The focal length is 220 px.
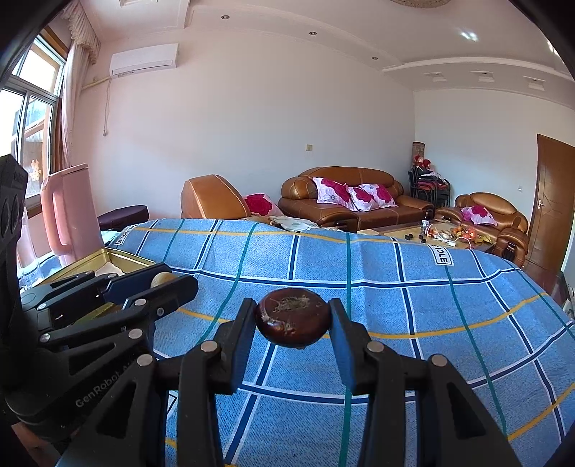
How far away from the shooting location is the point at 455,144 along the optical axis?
2718mm

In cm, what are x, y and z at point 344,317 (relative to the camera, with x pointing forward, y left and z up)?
(9.6, -2.5, -3.2)

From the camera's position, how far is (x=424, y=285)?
25.2 centimetres

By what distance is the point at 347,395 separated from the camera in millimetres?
151

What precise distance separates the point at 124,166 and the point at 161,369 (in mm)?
2558

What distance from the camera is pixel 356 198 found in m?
2.35

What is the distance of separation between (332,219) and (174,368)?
2.01 metres

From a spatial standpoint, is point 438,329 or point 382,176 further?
point 382,176

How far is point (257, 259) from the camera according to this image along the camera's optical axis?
1.038ft

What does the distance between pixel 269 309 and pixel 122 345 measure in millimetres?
72

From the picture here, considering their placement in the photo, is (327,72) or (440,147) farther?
(440,147)

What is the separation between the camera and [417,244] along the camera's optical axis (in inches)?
11.83

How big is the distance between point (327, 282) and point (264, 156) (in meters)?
2.45

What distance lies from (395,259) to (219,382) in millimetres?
286

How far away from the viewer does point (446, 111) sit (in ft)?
8.73

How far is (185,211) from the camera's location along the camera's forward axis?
1592 mm

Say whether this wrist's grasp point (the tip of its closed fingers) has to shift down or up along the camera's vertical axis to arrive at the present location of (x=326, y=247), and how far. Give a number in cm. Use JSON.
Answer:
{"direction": "up", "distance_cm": 3.7}

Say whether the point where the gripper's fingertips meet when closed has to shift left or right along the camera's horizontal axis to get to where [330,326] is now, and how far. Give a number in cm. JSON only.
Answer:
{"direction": "right", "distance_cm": 1.8}

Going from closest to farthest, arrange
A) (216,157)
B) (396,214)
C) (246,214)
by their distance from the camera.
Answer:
(246,214) → (216,157) → (396,214)

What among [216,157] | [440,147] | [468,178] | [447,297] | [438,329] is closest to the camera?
[438,329]

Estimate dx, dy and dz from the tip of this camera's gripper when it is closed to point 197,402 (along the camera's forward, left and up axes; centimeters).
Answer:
(-8.1, 2.8, -0.8)

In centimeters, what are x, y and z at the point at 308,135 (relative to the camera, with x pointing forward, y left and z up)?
(256.6, -23.7, 143.2)

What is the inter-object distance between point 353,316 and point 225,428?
0.18m

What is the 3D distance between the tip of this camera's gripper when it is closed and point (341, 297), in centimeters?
15.3

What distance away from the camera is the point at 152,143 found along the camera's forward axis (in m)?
1.80

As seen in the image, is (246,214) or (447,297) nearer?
(447,297)

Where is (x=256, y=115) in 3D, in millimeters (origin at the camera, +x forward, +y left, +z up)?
(2204, 392, 1524)
